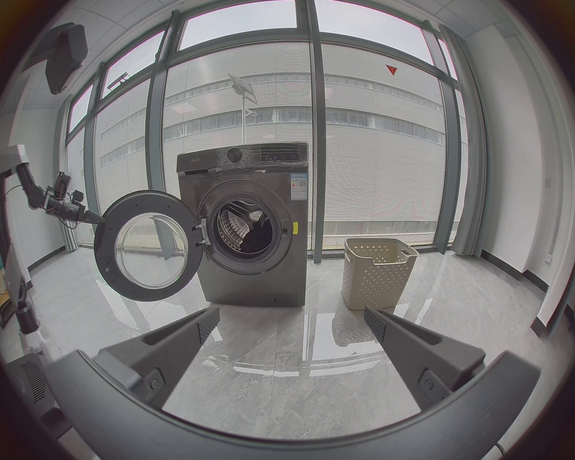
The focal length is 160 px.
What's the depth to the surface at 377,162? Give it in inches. 44.6 in
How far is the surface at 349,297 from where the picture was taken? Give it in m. 0.771 m
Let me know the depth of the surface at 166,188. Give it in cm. 124.1 cm
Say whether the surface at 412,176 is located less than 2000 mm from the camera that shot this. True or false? true
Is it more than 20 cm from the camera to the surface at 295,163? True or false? true
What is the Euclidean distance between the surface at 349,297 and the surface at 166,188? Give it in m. 1.749 m
